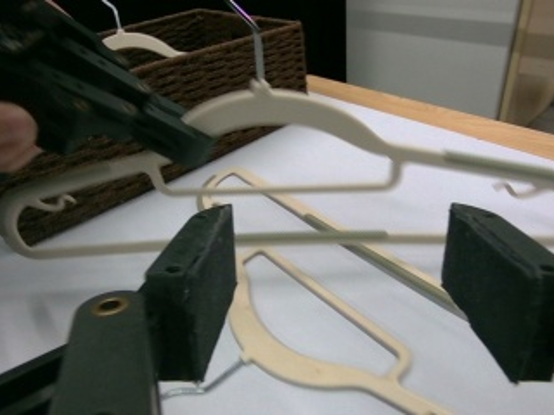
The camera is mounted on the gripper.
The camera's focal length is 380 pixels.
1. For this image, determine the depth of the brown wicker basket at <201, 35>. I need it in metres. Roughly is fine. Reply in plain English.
It's about 0.64 metres away.
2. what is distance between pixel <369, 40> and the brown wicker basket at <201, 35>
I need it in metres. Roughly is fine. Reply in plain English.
Approximately 1.09 metres.
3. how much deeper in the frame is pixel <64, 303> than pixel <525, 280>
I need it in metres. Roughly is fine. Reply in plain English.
About 0.24 metres.
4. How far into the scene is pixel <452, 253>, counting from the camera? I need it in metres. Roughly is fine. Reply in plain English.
The depth is 0.10 metres.
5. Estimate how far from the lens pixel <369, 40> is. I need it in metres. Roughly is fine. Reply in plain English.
Around 1.52 metres.
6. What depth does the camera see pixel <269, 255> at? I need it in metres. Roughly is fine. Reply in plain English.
Depth: 0.31 metres.
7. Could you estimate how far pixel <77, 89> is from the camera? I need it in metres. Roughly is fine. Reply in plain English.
I'd estimate 0.18 metres.
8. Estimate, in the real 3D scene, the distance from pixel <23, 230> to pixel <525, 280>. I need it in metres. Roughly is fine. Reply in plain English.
It comes to 0.41 metres.
